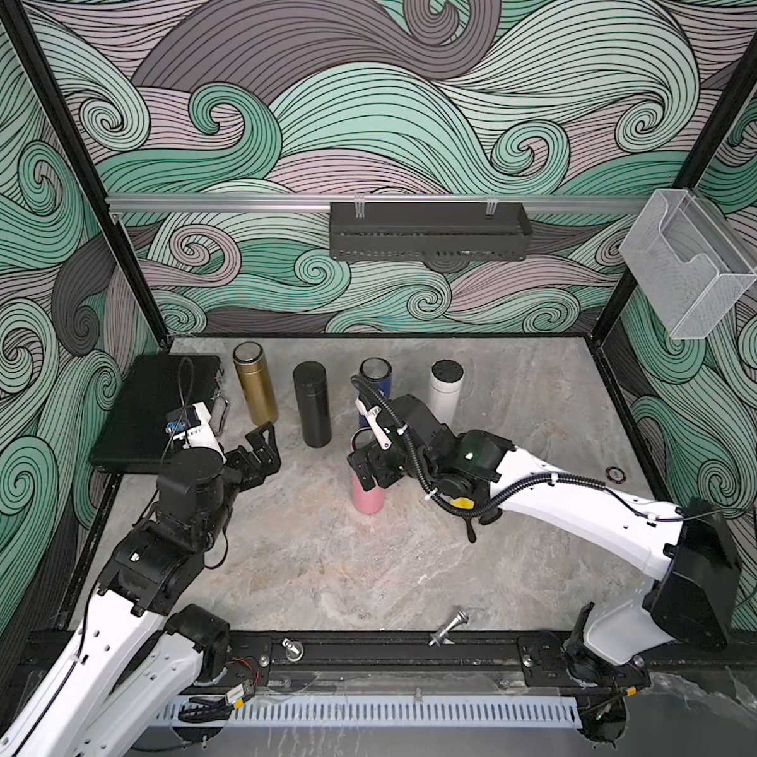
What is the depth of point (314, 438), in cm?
101.2
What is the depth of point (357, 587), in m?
0.830
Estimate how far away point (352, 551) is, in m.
0.871
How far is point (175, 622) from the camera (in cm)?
65.6
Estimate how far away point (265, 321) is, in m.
1.237
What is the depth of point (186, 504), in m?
0.495
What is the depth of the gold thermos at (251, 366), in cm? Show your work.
True size: about 11.2 cm
Endpoints: (243, 341), (259, 391)
Size in the image = sqrt((259 - 243)^2 + (391 - 341)^2) = 52 px
Focal length: about 460 px
Depth = focal length * true size / size in the image = 460 * 11.2 / 52 = 99.1 cm
